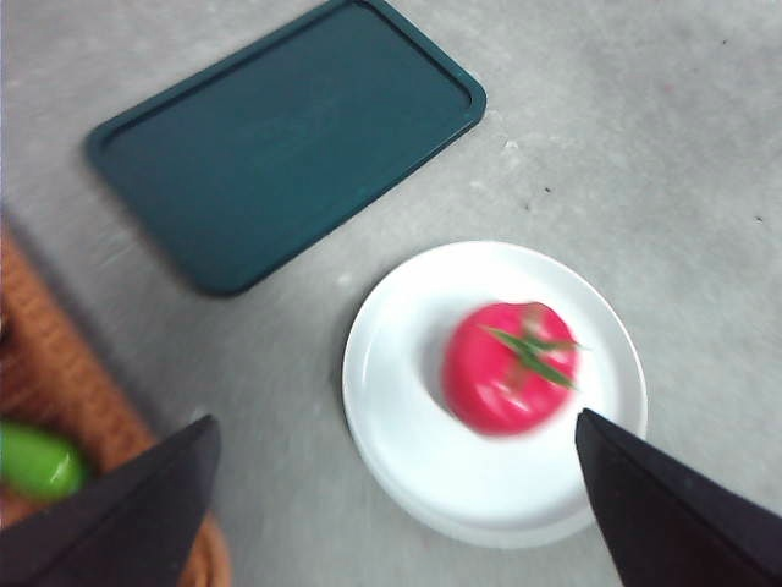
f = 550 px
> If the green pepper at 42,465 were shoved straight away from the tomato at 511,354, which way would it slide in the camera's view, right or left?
left
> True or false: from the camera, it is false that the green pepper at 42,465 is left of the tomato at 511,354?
false
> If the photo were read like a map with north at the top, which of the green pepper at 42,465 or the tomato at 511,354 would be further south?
the green pepper
